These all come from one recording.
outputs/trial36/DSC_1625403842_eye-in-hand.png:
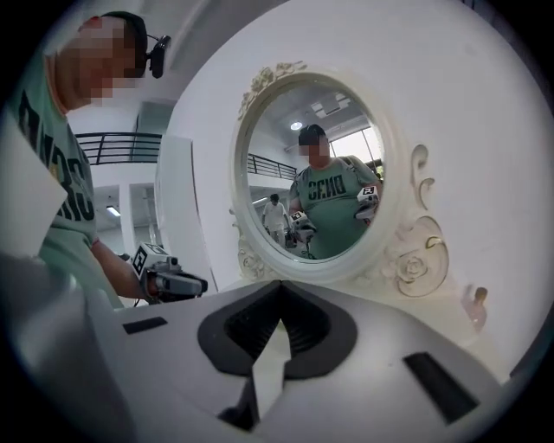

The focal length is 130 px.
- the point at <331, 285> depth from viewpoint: 30.3 centimetres
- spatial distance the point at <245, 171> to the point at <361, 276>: 51.7 centimetres
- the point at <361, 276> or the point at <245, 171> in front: the point at <361, 276>
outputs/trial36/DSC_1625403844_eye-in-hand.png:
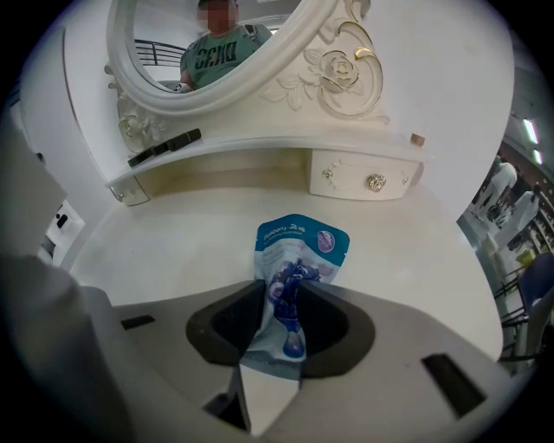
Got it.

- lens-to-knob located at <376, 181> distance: 14.6 centimetres
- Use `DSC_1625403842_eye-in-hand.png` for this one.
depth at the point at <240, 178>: 49.3 centimetres
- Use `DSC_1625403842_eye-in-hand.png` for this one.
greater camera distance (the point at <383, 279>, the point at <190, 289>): the point at <383, 279>
